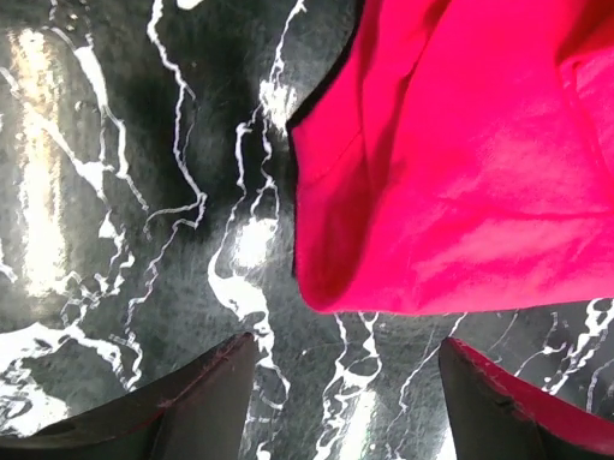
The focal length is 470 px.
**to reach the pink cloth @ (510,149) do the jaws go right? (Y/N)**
Y

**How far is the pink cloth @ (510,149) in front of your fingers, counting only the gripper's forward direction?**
8.3 centimeters

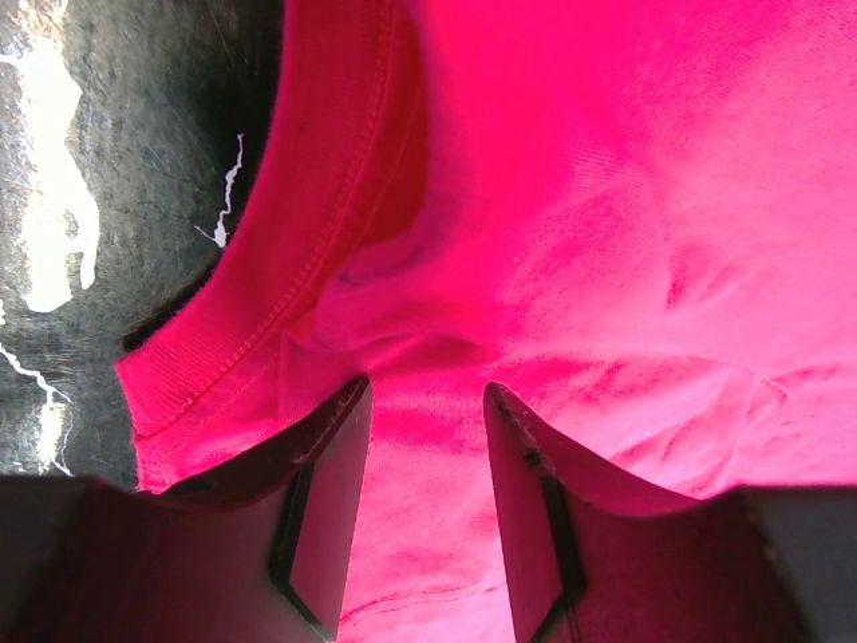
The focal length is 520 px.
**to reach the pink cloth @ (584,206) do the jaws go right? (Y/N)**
Y

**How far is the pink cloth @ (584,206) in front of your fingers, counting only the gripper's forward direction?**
2.9 centimeters

